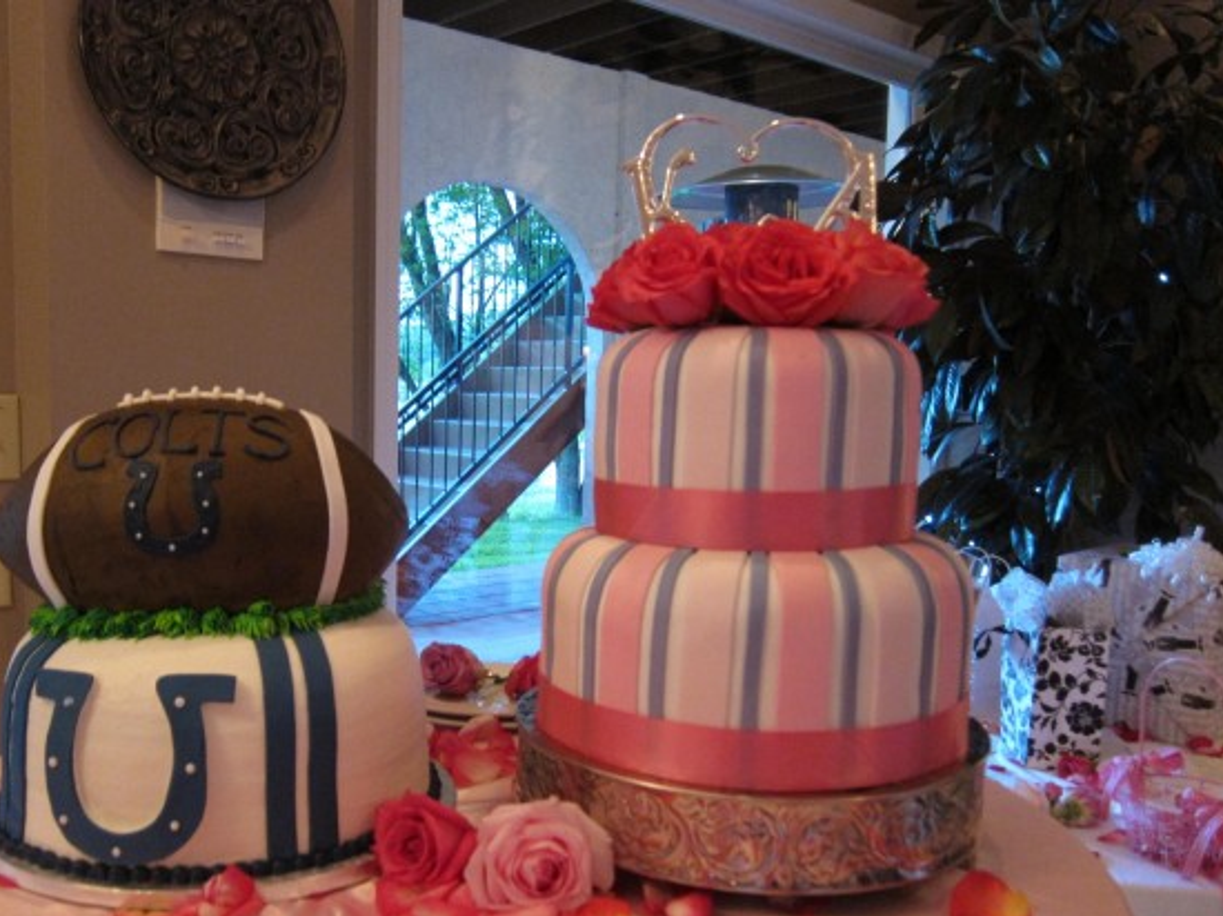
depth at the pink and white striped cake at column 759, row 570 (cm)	102.0
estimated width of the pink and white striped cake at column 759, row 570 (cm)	27.6
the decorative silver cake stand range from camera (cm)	100.5
